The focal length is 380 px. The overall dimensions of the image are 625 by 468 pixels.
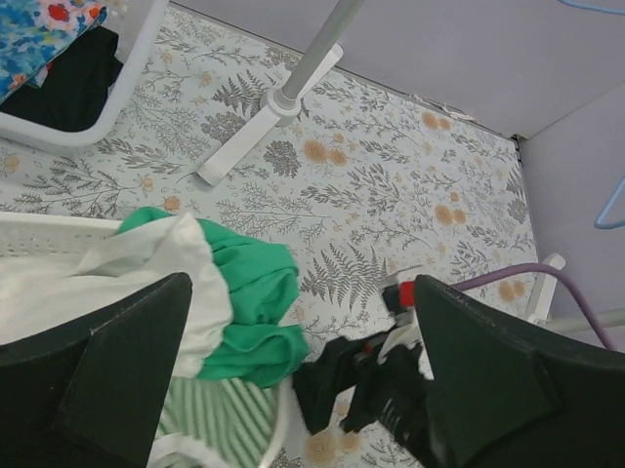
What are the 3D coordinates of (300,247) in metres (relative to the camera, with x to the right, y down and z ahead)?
(-0.006, 0.013, 0.533)

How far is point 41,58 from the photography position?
399 mm

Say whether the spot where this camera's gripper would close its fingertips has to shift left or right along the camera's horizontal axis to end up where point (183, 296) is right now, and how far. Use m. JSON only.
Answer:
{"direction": "left", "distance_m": 0.044}

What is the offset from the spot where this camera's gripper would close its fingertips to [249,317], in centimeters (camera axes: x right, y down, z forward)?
(-5.1, 5.8, 21.3)

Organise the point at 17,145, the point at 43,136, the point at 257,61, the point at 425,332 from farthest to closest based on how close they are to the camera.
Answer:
1. the point at 257,61
2. the point at 17,145
3. the point at 43,136
4. the point at 425,332

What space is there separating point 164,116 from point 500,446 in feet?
1.720

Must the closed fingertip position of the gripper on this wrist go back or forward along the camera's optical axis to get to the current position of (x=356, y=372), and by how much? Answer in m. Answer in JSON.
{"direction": "forward", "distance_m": 0.159}

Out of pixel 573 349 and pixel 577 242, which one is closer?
pixel 573 349

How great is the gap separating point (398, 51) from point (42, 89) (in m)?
0.554

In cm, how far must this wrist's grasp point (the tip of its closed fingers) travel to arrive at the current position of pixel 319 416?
22.5

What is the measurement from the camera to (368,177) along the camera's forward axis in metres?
0.631

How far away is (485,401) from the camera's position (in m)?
0.091

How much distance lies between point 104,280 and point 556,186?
0.868m

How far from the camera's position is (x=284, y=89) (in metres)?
0.544

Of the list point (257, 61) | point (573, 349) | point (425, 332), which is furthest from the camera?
point (257, 61)

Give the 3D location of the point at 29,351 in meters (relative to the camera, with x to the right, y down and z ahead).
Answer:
(-0.054, 0.022, 0.074)

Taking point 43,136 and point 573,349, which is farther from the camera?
point 43,136

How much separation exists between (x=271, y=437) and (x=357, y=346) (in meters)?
0.140

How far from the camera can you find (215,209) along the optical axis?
49.6 cm

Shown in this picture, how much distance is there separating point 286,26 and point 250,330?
1.700 feet

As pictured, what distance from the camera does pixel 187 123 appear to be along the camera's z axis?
1.701ft

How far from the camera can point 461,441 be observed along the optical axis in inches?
4.16

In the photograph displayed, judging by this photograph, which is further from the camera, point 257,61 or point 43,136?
point 257,61

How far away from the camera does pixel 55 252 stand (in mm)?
357

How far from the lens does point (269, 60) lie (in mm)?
619

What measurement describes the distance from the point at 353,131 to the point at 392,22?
187 mm

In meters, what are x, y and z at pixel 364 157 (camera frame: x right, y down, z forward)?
(0.100, -0.134, 0.642)
